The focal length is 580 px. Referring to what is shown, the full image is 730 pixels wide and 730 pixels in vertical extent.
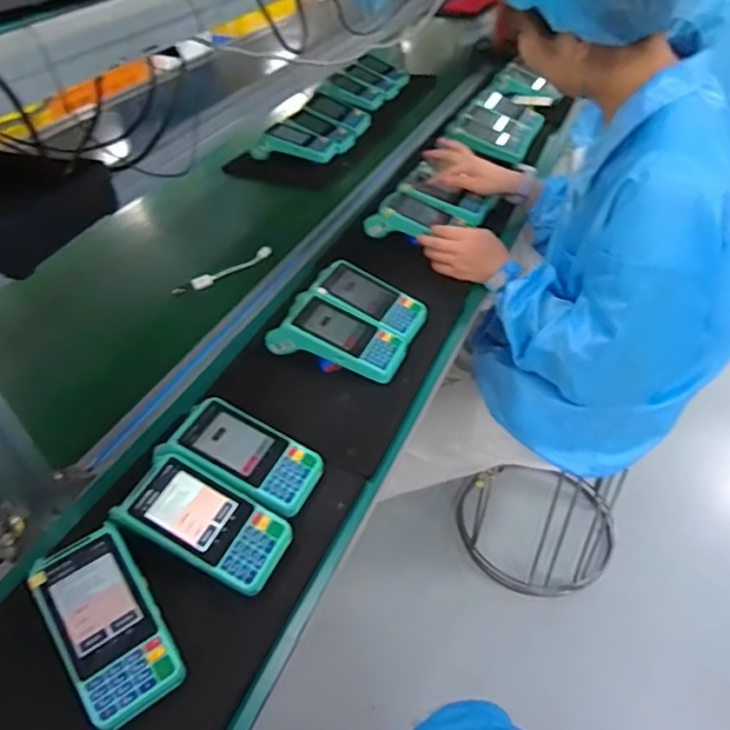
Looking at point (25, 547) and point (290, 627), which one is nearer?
point (290, 627)

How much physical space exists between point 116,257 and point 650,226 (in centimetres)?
100.6

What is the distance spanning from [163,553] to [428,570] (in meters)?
0.95

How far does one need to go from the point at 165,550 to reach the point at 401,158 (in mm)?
967

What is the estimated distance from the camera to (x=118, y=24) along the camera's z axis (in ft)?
1.89

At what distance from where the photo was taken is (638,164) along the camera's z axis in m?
0.64

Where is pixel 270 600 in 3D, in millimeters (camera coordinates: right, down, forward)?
(-87, 218, 540)

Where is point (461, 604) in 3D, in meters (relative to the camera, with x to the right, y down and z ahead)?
(0.230, 0.573, 1.396)

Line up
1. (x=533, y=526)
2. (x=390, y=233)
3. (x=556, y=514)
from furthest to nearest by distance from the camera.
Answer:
(x=533, y=526) > (x=556, y=514) > (x=390, y=233)

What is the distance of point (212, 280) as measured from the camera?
956mm

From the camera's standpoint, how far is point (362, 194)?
45.00 inches

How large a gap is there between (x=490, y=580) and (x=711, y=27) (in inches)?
48.15

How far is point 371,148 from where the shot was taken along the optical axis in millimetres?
1310

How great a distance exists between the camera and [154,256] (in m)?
1.27

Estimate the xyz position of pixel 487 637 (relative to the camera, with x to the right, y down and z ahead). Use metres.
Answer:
(0.294, 0.655, 1.403)

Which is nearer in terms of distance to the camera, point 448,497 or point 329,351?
point 329,351

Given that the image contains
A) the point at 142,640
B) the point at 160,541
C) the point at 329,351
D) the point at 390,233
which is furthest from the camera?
the point at 390,233

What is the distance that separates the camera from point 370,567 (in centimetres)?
140.3

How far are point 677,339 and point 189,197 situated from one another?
0.98 m

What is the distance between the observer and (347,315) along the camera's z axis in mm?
776

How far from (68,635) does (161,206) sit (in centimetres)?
93.5

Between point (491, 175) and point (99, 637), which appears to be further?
point (491, 175)

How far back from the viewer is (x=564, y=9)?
0.60 meters
